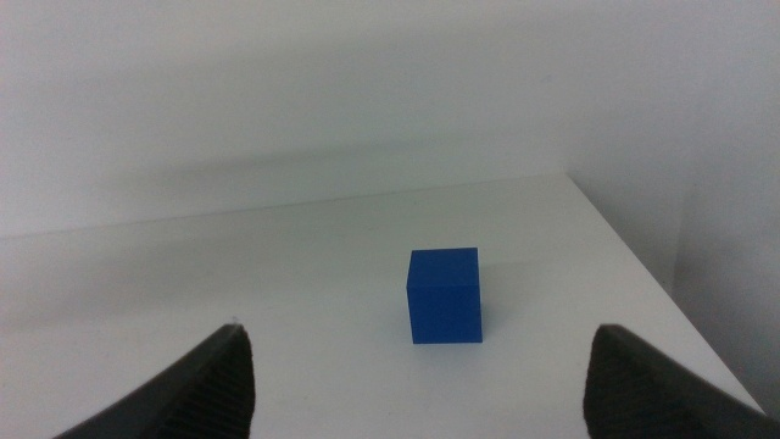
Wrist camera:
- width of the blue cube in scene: 49 millimetres
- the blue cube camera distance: 370 millimetres
